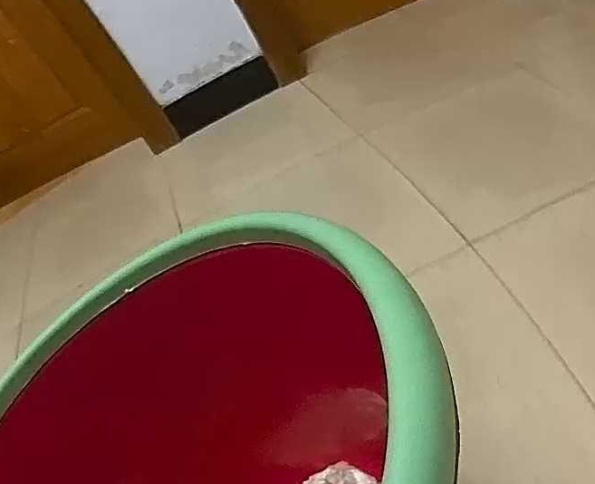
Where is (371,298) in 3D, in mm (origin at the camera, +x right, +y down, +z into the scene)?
(23, 17, 170)

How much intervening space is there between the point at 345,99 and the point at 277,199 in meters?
0.43

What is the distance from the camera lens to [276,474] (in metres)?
0.37

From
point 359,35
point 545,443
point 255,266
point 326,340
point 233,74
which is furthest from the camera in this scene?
point 359,35

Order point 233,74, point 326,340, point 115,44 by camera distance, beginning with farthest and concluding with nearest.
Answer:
point 233,74 > point 115,44 > point 326,340

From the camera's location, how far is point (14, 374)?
0.27 metres

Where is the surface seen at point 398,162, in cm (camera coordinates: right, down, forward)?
(22.1, -17.9, 121.3)

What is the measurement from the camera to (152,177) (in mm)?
1613

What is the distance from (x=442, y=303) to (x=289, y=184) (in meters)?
0.54

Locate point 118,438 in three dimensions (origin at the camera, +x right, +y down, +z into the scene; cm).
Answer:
(-10.4, 11.3, 30.0)

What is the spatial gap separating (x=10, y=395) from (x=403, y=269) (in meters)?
0.79

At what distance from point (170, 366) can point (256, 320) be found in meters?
0.06

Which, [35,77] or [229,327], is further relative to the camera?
[35,77]

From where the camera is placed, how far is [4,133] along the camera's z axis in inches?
72.00

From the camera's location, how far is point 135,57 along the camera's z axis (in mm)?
1549

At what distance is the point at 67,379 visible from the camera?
0.28 m

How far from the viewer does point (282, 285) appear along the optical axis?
258 millimetres

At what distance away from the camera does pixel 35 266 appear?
152.8cm

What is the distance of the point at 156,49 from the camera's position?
1.56m

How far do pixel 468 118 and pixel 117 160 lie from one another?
45.09 inches

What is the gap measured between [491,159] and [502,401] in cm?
57.0

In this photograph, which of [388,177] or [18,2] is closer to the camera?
[388,177]
